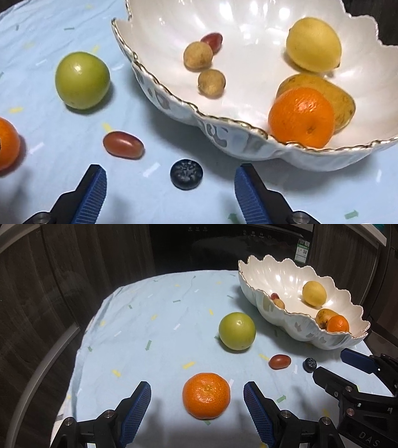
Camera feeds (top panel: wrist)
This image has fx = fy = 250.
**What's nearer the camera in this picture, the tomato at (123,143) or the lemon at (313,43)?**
the tomato

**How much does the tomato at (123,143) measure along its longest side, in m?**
0.03 m

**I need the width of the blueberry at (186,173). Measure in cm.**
2 cm

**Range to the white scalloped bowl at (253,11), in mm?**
298 mm

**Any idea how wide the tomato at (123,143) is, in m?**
0.02 m

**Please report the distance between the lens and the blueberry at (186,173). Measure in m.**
0.16 m

